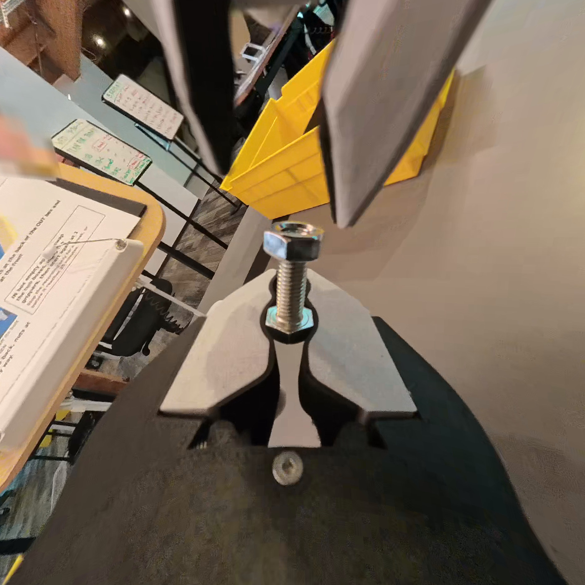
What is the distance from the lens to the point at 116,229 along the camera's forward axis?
27.6 centimetres

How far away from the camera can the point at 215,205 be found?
12.673 ft

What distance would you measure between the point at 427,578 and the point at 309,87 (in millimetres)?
534

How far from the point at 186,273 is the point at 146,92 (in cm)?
214.2

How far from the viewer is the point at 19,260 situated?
0.875 ft

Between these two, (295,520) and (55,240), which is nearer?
(295,520)

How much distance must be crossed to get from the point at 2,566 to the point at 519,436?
16.730 feet

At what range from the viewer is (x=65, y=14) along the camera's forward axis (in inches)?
163.64

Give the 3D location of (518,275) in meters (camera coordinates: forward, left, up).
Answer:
(0.166, -0.148, 0.011)

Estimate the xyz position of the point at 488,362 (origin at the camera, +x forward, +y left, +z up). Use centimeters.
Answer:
(15.5, -12.0, -4.3)

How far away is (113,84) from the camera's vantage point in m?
1.225

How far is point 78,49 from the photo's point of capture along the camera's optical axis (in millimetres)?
4662

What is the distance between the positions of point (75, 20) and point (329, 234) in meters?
7.000

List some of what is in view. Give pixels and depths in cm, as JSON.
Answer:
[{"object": "yellow bin", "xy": [282, 169], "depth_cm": 31.5}, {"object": "steel nut", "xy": [289, 321], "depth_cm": 8.3}, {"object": "wood-edged stand", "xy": [154, 220], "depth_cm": 28.6}, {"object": "bolt", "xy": [290, 286], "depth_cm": 7.6}, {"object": "beige table", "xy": [476, 286], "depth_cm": 18.0}]

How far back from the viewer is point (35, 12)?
13.384ft

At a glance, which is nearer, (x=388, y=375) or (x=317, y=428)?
(x=388, y=375)

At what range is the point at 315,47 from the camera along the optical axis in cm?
282.7

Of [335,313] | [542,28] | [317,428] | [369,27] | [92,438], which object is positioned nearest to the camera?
[369,27]
